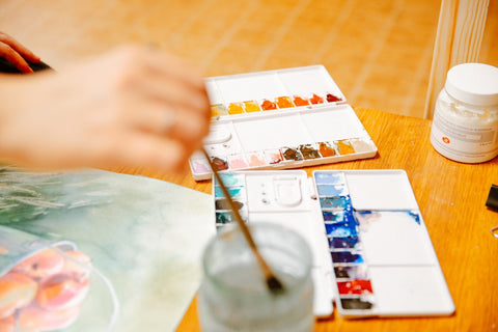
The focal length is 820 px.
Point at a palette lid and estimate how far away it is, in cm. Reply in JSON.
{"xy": [272, 91], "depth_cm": 93.9}
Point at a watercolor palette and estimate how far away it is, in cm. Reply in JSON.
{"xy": [350, 237], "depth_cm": 74.8}
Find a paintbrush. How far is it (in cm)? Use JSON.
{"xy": [247, 233], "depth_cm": 60.3}
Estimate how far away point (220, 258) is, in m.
0.627
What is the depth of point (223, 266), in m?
0.629
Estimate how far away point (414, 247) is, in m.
0.741
